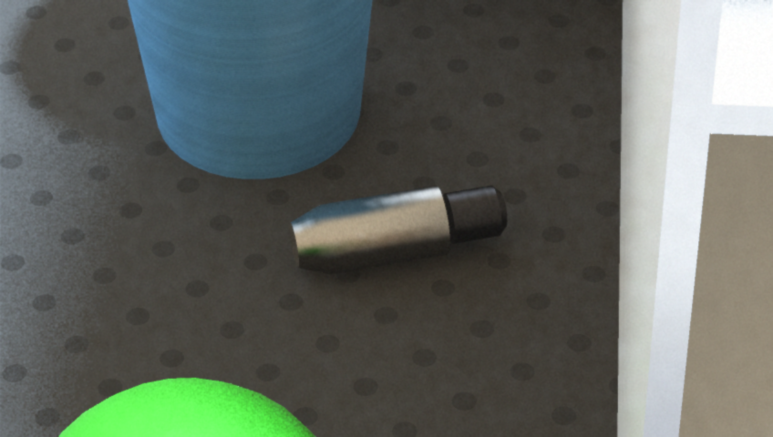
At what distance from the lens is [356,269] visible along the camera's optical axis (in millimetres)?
554

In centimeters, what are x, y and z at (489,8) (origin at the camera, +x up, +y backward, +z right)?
(5.2, -62.4, 2.5)

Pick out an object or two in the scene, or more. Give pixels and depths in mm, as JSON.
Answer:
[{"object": "plug", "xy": [394, 228], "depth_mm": 550}]

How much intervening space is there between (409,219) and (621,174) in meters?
0.056

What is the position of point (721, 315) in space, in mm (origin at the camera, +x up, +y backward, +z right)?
(-21, -540, 71)

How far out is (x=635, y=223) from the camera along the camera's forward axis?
47.0 centimetres

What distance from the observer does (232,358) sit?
1.774 feet

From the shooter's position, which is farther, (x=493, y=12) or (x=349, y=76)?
(x=493, y=12)

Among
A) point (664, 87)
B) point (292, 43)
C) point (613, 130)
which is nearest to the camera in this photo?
point (664, 87)

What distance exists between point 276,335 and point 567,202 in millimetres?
76

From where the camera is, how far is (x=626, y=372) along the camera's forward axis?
485 mm

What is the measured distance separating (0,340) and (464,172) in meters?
0.113

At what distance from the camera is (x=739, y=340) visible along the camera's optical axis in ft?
1.755

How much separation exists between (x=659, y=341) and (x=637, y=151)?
3.91 inches

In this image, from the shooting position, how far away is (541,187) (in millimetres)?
578

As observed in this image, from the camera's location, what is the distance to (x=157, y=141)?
23.25 inches

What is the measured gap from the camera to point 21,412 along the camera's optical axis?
0.530m

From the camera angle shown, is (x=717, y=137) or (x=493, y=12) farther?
(x=493, y=12)
